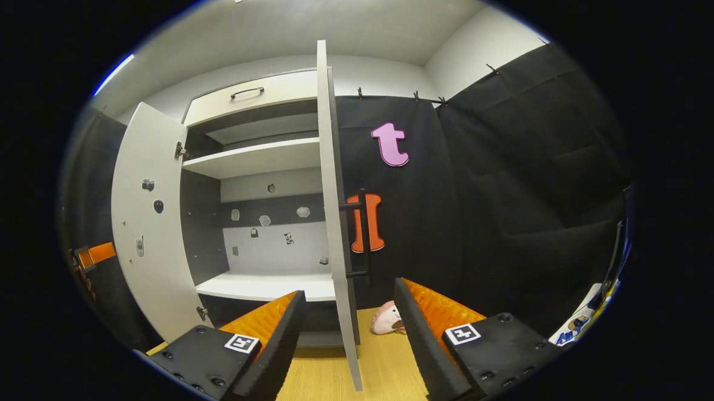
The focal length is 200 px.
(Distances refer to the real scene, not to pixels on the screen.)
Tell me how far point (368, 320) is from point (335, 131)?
0.832m

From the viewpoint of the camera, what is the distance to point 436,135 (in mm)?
969

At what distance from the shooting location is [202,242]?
1.591ft

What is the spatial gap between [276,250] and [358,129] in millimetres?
771

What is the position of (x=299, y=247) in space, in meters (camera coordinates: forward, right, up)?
(0.685, -0.215, -0.201)

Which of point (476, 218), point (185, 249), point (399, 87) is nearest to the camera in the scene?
point (185, 249)

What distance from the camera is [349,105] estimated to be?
100.2 centimetres

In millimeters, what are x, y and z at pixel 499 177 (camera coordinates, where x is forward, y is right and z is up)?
(710, 653, 125)

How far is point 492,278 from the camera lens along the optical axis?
681mm

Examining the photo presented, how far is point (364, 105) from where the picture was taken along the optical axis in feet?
3.300

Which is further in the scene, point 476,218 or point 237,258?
point 476,218

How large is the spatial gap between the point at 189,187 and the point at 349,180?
0.684 meters

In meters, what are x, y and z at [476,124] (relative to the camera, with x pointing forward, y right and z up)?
(0.795, 0.620, 0.446)

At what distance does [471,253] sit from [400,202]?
18.58 inches

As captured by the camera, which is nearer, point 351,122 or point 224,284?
point 224,284

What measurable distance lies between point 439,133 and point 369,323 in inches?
44.85

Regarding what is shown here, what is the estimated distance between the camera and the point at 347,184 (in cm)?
91.8

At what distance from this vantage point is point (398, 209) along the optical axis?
91.1 centimetres

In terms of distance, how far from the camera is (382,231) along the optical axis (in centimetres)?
89.5

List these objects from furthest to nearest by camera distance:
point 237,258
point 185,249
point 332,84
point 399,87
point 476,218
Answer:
1. point 399,87
2. point 476,218
3. point 237,258
4. point 332,84
5. point 185,249

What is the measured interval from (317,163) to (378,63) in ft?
6.335

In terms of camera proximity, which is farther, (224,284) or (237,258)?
(237,258)

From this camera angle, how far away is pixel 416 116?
3.286ft
